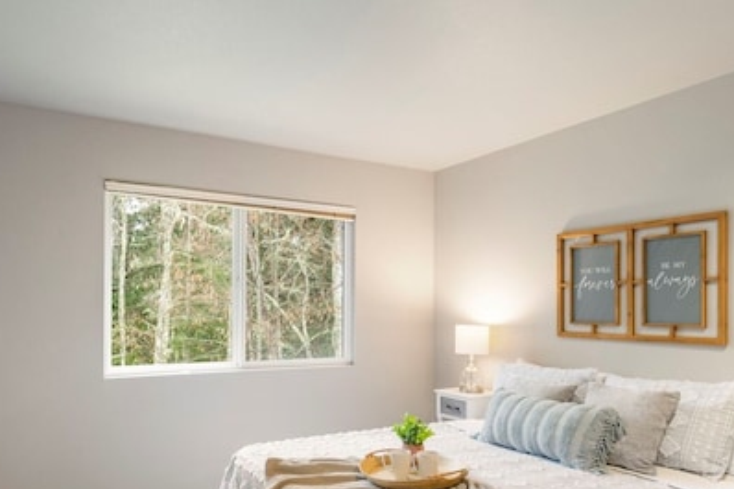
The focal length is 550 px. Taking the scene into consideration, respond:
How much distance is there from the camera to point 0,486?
109 inches

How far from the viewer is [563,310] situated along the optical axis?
371 centimetres

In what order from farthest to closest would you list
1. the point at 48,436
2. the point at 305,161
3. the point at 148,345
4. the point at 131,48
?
the point at 305,161 > the point at 148,345 > the point at 48,436 > the point at 131,48

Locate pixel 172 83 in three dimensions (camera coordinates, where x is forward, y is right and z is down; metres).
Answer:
(2.88, -1.03, -0.84)

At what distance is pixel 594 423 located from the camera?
2.63 m

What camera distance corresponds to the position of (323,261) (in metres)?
4.33

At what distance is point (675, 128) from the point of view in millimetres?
3295

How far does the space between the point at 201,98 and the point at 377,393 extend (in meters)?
2.58

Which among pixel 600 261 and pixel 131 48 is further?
pixel 600 261

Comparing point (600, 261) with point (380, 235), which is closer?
point (600, 261)

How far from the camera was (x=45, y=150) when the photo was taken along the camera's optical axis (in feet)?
10.3

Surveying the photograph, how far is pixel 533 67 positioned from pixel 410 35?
736 millimetres

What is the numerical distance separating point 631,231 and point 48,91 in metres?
3.37

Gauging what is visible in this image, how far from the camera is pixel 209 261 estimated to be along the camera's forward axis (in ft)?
12.4

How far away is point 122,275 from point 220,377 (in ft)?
3.10

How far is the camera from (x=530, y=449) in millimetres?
2775

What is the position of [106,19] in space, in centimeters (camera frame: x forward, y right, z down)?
(224, -108, -92)

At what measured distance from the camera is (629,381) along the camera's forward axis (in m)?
3.14

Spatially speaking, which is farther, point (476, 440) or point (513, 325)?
point (513, 325)

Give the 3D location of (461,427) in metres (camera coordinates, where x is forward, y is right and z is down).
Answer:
(3.35, 0.57, 1.12)

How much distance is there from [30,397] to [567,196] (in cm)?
357

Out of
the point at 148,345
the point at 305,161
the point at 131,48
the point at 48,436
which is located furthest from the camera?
the point at 305,161

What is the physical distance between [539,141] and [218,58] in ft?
7.68
